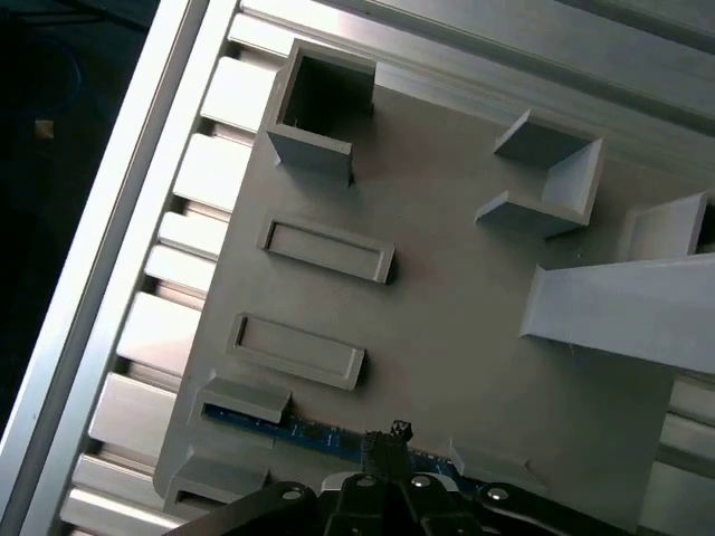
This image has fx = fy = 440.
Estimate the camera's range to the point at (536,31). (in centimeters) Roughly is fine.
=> Roughly 21 cm.
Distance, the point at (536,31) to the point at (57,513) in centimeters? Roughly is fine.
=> Roughly 32 cm.
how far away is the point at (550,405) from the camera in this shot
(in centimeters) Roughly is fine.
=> Roughly 20 cm.
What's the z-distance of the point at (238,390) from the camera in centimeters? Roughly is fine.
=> Roughly 19 cm.
